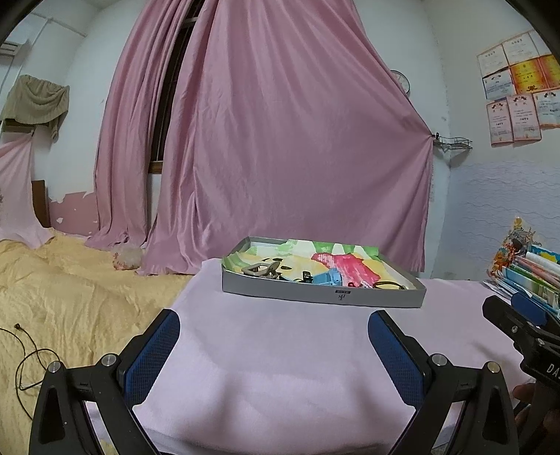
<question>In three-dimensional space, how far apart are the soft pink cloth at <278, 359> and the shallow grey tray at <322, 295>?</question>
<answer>Around 0.140 m.</answer>
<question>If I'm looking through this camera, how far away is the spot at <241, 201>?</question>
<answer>Around 1.129 m.</answer>
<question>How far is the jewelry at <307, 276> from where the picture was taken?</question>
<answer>Around 0.347 m.</answer>
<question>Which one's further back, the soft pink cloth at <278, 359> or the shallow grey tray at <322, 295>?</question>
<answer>The shallow grey tray.</answer>
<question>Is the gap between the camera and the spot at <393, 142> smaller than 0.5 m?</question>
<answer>No.</answer>
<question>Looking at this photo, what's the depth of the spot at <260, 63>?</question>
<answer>Around 1.078 m.</answer>
